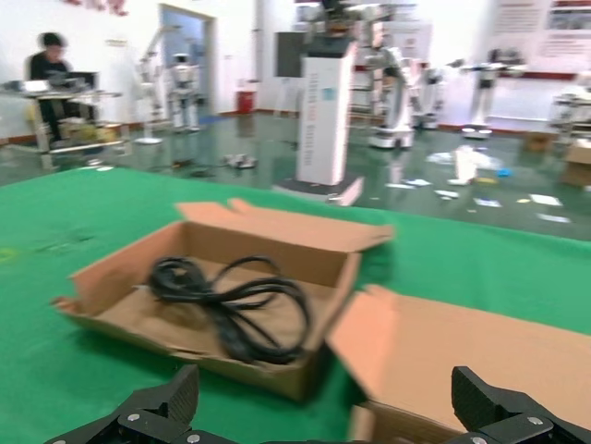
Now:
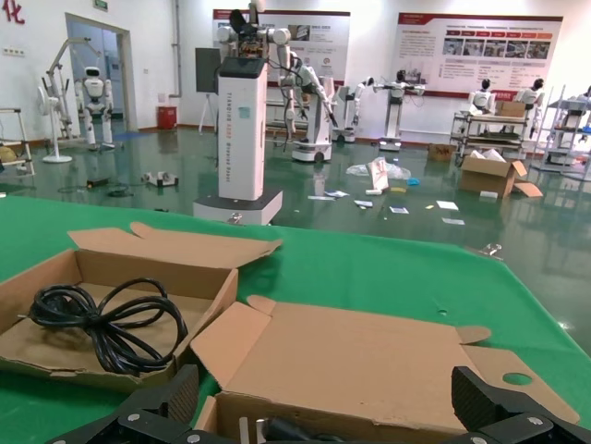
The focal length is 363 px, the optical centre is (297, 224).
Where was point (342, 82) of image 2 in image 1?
[426, 64]
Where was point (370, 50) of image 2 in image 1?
[461, 28]
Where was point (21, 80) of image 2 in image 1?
[120, 68]
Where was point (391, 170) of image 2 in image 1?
[479, 159]
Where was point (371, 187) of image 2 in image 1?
[455, 177]
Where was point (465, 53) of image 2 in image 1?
[576, 26]
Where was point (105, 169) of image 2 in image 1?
[189, 151]
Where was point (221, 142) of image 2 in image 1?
[302, 125]
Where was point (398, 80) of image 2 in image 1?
[490, 61]
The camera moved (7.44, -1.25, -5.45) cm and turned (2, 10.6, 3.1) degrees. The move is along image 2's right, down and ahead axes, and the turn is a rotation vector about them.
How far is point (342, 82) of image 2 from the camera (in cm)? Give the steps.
In image 1: (426, 64)
Lens distortion: small
Corrected for the turn = (426, 64) rotated by (-2, -10.6, -3.1) degrees = (345, 81)
Parallax in x = 345 - 342 = 3 px, too small to triangulate
Depth ≈ 666.3 cm
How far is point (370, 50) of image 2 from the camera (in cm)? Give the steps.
In image 1: (461, 28)
Lens distortion: small
Corrected for the turn = (461, 28) rotated by (-2, -10.6, -3.1) degrees = (374, 49)
Parallax in x = 374 - 370 = 4 px, too small to triangulate
Depth ≈ 645.5 cm
